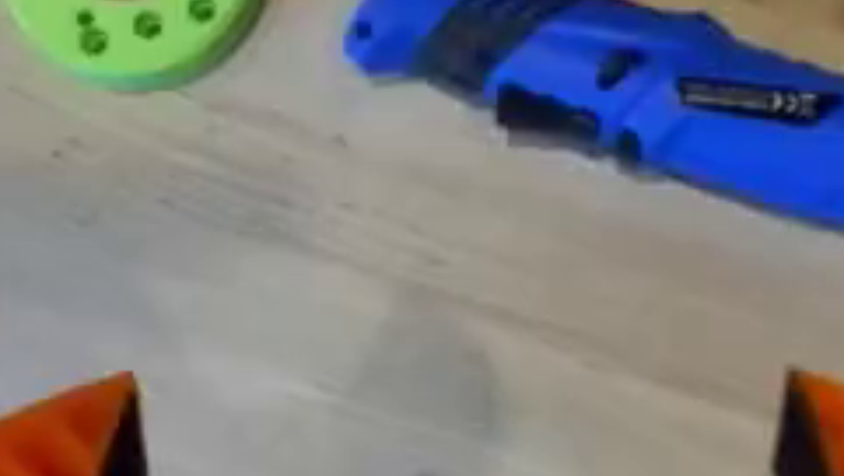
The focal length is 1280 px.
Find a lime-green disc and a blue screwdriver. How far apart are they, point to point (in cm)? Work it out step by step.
Lime-green disc: at (134, 43), depth ≈ 43.3 cm
Blue screwdriver: at (625, 78), depth ≈ 40.4 cm
Offset in the image plane ≈ 16.3 cm
Depth offset = 43.3 - 40.4 = 2.9 cm
Total distance = √(offset in the image plane² + depth offset²) = √(16.3² + 2.9²) = 16.6 cm
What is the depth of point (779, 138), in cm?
39.5
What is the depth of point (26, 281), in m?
0.44
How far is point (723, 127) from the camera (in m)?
0.40
